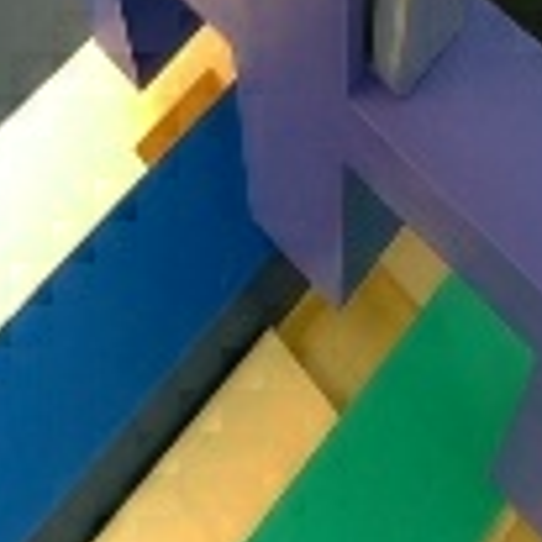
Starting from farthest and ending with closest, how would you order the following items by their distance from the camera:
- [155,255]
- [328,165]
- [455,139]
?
1. [155,255]
2. [328,165]
3. [455,139]

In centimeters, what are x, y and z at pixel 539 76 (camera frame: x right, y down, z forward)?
(4.8, -2.6, 14.3)

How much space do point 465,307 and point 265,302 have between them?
5.4 cm

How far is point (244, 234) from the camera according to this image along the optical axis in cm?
21.4

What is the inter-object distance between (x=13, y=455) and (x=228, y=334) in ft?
0.187

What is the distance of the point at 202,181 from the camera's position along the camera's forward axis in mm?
219

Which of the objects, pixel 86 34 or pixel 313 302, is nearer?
pixel 313 302

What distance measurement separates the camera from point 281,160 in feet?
0.592

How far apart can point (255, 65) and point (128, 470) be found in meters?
0.092

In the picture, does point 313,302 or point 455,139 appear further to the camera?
point 313,302

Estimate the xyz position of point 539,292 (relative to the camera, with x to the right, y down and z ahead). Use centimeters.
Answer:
(4.3, 0.2, 13.1)

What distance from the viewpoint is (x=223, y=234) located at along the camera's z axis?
21.4cm

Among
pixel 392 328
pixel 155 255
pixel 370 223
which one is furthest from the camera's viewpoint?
pixel 392 328

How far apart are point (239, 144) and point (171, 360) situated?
0.158 feet

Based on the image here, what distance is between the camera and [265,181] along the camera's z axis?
193 mm

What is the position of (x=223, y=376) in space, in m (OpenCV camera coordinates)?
(-0.013, 0.021, 0.232)

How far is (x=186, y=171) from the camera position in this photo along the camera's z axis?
0.720 feet

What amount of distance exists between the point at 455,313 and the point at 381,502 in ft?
0.129

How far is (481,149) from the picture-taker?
139 mm

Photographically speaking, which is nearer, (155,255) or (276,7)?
(276,7)

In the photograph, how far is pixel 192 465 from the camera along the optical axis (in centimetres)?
22.1

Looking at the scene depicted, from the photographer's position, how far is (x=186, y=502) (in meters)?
0.219

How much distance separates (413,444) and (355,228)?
4.1 cm
